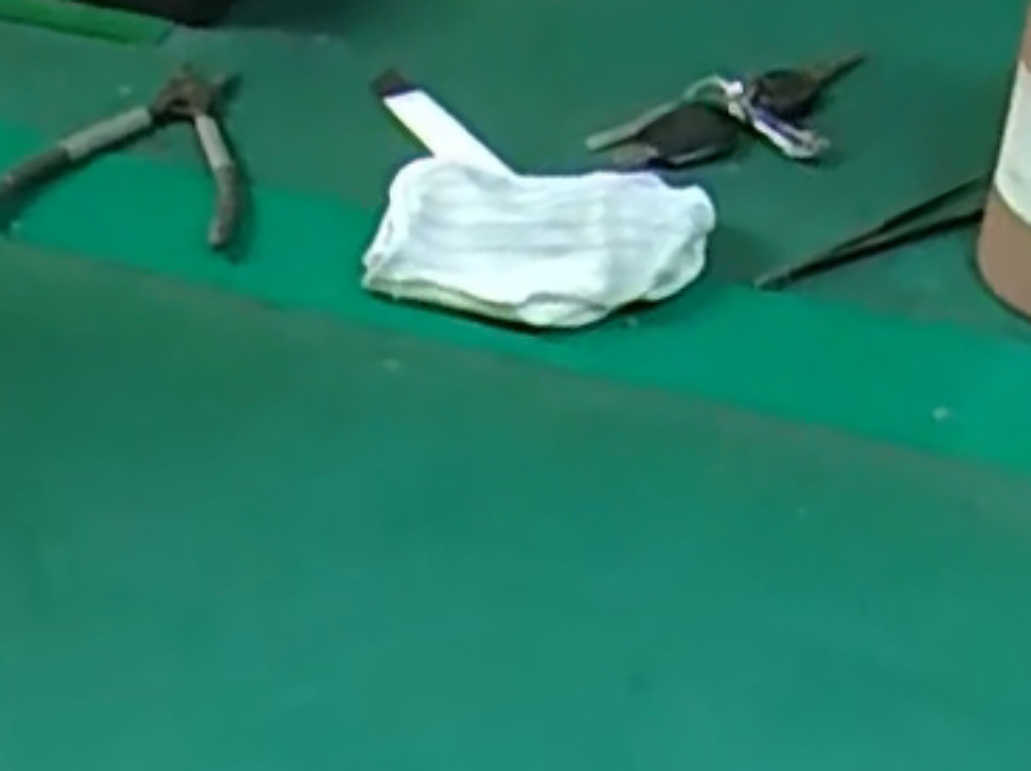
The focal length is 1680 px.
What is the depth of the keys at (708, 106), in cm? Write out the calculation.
Endpoints: (588, 150), (862, 58)
True size ≈ 12.7 cm
Size in pixels = √((862 − 588)² + (150 − 58)²) = 289 px
Distance from the camera = focal length × true size ÷ size in pixels = 1680 × 12.7 ÷ 289 = 73.8 cm
